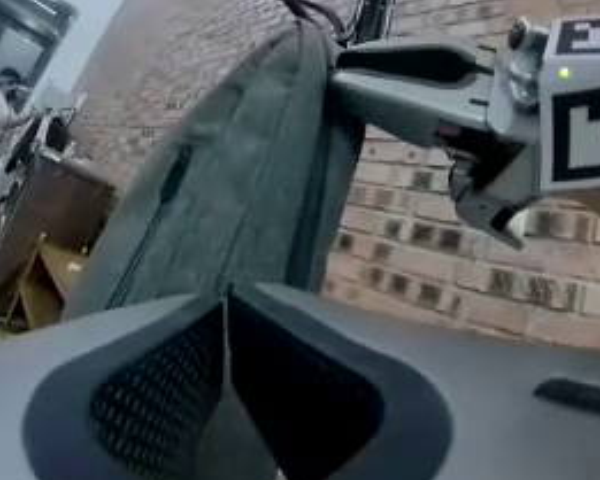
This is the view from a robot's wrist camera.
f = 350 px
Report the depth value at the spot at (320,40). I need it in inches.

9.2

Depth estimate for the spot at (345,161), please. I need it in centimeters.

22.2

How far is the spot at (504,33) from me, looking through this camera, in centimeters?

71.3

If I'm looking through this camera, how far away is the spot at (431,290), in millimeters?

740

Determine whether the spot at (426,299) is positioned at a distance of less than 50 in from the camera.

yes

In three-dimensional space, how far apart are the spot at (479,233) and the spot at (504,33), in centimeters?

48.7

